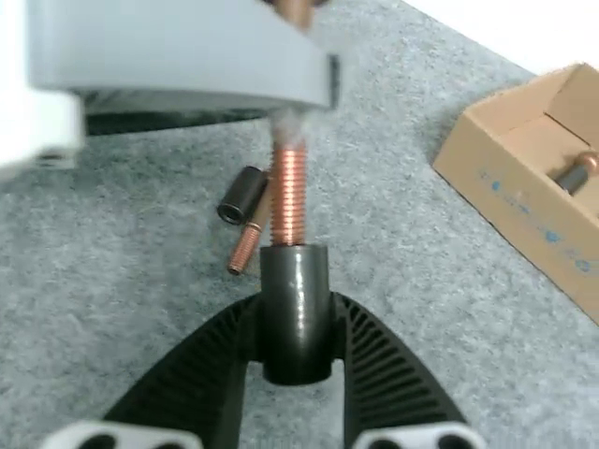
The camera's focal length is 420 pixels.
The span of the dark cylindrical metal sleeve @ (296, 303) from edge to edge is 2.0 centimeters.
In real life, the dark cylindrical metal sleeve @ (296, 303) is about 3.5 centimeters long.
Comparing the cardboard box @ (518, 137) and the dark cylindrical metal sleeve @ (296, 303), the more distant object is the cardboard box.
